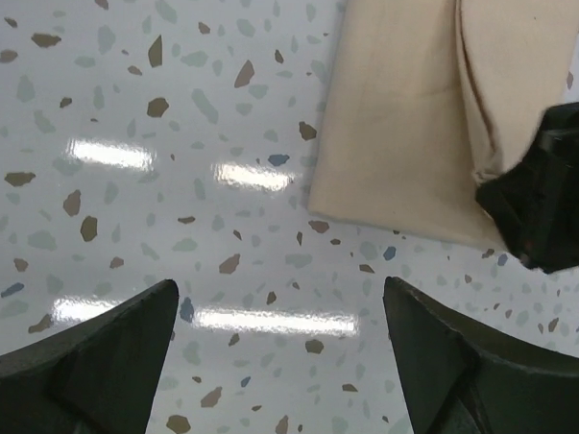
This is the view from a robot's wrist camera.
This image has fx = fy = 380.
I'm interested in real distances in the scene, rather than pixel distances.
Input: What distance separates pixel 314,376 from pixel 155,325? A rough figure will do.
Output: 26cm.
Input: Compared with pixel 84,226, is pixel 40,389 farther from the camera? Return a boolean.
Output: False
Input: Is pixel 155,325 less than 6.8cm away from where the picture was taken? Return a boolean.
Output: False
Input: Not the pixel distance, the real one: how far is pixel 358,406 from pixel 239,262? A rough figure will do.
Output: 19cm.
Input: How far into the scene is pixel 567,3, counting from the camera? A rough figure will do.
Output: 37cm.
